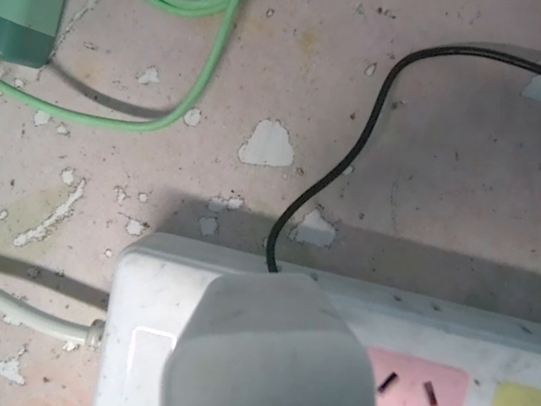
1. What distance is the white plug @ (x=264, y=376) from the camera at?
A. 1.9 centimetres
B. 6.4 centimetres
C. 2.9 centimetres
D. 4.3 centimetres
B.
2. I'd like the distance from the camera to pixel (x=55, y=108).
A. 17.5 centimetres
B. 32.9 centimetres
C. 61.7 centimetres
A.
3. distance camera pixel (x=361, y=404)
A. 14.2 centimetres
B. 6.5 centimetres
B.
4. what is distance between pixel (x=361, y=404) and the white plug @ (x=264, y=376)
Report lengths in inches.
0.5 inches
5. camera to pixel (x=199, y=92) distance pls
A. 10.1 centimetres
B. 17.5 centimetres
B.
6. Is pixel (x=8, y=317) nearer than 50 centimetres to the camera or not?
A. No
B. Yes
B.
